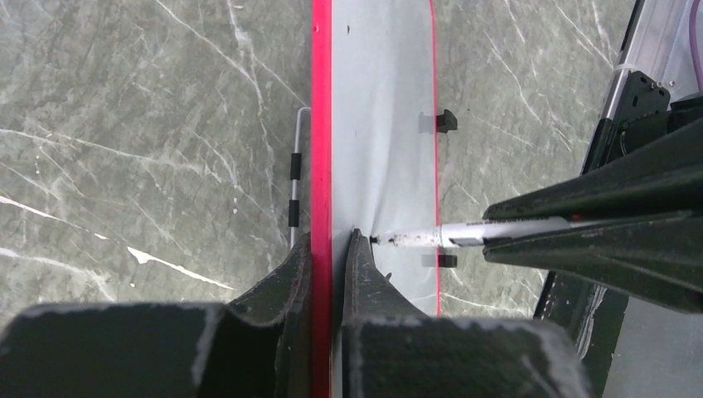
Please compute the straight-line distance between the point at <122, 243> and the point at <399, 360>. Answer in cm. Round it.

Somewhere around 36 cm.

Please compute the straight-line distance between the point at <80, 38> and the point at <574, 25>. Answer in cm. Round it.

Somewhere around 57 cm.

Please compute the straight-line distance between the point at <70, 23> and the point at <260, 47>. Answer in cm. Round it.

Somewhere around 17 cm.

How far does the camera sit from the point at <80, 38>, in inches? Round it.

The depth is 13 in.

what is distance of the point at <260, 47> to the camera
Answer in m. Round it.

It's 0.36 m away.

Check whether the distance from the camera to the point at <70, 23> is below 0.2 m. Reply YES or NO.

NO.

